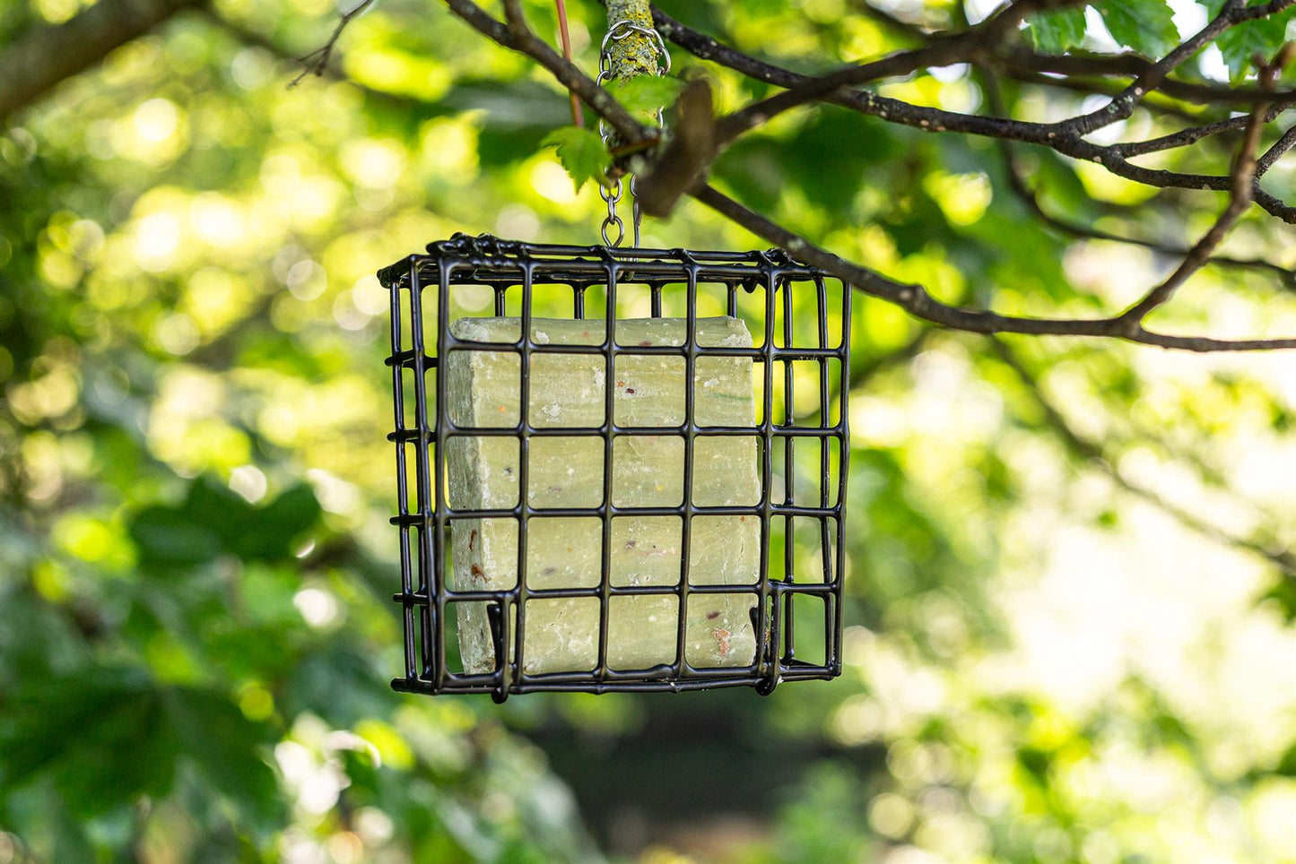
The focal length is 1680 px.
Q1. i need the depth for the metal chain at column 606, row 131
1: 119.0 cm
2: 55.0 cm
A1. 2: 55.0 cm

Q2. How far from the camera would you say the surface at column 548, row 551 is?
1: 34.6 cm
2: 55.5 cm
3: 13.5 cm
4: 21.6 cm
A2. 2: 55.5 cm

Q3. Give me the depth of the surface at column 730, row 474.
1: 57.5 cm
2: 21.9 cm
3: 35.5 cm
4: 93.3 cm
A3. 1: 57.5 cm

